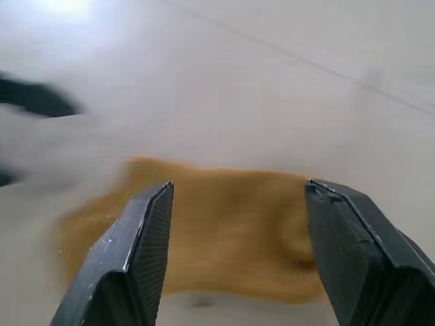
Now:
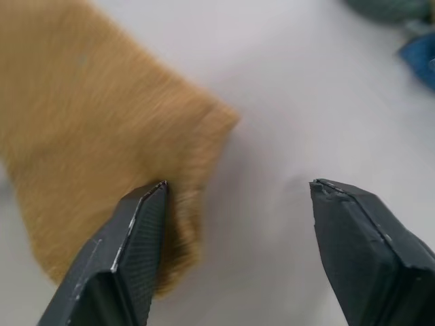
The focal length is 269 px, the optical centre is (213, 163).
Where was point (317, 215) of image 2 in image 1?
on the gripper
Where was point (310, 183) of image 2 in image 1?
on the gripper
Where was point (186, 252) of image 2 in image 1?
moved
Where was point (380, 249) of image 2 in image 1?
on the gripper
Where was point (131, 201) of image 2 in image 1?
on the gripper
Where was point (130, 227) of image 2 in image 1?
on the gripper
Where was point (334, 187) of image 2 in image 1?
on the gripper
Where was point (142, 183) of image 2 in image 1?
moved
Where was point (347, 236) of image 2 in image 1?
on the gripper
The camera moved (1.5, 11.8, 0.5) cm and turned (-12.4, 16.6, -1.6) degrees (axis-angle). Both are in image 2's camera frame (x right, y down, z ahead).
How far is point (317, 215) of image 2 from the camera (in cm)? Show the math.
Match in image 1: it moves with the camera, so can't triangulate
Estimated depth ≈ 9.4 cm
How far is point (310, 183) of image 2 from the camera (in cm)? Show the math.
Match in image 1: it moves with the camera, so can't triangulate
Estimated depth ≈ 10.2 cm
